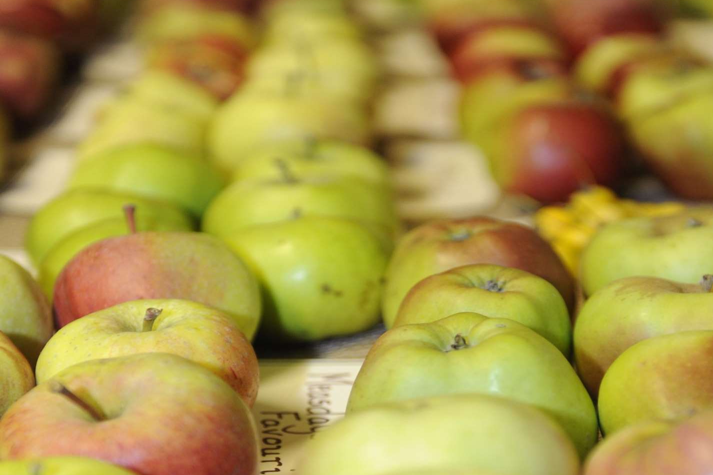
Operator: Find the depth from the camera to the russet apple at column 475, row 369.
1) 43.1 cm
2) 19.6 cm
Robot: 1
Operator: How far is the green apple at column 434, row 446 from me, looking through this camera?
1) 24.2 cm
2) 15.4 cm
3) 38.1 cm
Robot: 3
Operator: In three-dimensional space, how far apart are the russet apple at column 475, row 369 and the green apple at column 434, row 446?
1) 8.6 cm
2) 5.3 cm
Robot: 2
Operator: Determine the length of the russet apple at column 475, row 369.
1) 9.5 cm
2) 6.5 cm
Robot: 2
